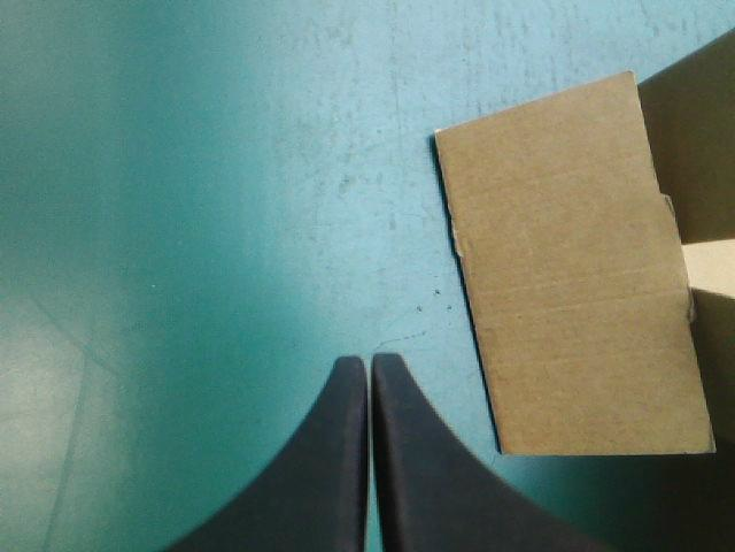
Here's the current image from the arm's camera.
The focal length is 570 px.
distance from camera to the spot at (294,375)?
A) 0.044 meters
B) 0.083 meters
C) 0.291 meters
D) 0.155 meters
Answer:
C) 0.291 meters
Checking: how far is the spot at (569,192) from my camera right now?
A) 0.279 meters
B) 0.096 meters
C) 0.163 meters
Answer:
A) 0.279 meters
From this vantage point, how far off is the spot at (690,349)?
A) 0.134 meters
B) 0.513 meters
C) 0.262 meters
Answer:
C) 0.262 meters
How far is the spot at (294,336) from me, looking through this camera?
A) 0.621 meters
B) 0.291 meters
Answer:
B) 0.291 meters
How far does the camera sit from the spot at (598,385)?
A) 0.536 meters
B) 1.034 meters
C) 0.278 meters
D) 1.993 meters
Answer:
C) 0.278 meters
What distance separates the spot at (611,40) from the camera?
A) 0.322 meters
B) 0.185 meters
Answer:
A) 0.322 meters
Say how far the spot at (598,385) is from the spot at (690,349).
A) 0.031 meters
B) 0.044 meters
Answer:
B) 0.044 meters
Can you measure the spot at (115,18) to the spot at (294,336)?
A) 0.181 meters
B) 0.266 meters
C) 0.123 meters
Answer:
A) 0.181 meters
